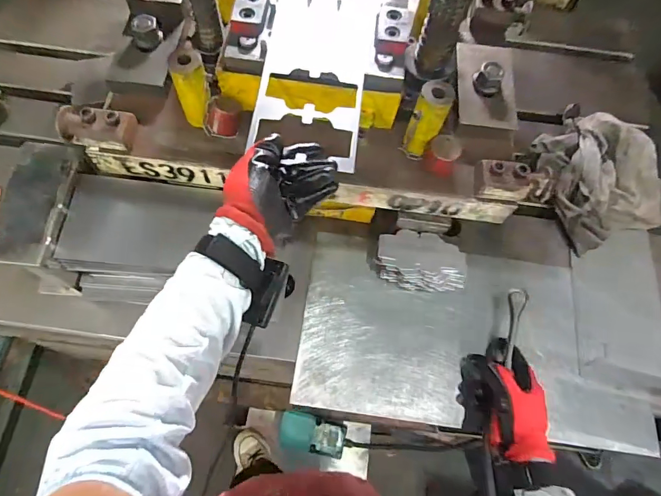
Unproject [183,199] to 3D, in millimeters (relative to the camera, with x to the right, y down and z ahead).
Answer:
(-210, -69, 593)

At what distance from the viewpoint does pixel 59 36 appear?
73.6cm

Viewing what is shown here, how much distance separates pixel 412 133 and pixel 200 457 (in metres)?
1.145

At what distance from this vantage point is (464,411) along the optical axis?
0.572m

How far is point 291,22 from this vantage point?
1.774 ft

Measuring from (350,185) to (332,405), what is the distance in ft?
0.975

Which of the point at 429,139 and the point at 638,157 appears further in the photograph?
the point at 638,157

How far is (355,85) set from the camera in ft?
1.650

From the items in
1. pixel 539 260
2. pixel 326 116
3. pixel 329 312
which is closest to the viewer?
pixel 326 116

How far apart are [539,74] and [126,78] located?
0.844 m

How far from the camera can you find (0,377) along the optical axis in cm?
129.3

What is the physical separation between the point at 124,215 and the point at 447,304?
1.600ft

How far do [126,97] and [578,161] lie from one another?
0.708 meters

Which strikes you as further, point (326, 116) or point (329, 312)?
point (329, 312)

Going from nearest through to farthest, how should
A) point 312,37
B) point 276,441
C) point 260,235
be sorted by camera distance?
point 260,235
point 312,37
point 276,441

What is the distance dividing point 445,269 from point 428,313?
0.082m

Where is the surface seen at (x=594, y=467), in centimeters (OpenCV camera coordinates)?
(97.3, 81.1, 154.6)

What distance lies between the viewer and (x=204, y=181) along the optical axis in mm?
569

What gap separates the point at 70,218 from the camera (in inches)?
20.79

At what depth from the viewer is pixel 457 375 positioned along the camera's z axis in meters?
0.589

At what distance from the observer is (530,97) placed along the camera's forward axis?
971 mm

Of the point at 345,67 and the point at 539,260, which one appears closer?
the point at 345,67

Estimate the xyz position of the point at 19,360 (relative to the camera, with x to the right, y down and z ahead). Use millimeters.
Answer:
(-1024, 371, 1336)
